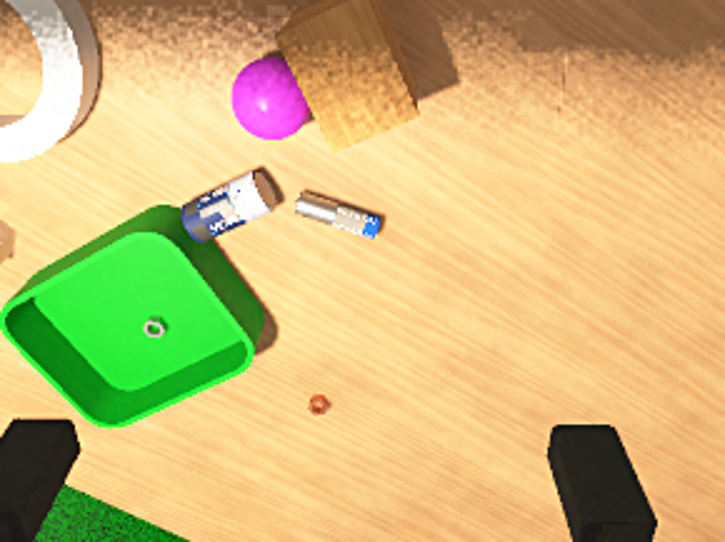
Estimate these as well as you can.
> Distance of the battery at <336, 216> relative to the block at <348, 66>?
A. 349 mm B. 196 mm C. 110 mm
C
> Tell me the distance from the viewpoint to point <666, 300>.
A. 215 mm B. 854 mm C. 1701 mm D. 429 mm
D
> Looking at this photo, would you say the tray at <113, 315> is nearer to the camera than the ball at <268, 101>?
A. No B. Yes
A
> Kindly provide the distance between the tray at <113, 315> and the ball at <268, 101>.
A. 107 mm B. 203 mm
B
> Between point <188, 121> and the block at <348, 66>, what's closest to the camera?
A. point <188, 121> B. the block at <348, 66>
B
